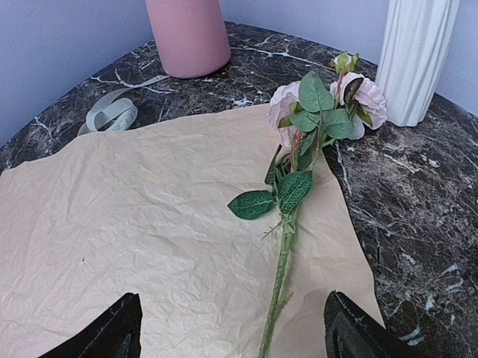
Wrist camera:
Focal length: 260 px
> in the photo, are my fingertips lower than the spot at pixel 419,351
No.
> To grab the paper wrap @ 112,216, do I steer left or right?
I'm going with left.
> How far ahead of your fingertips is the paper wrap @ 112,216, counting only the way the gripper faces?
Roughly 15.1 cm ahead of the tips.
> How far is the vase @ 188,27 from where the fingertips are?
Around 36.1 cm to the vase @ 188,27.
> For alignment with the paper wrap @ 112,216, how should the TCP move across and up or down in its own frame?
The gripper should go 13.1 cm left and 5.9 cm down.
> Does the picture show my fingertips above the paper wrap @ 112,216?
No.
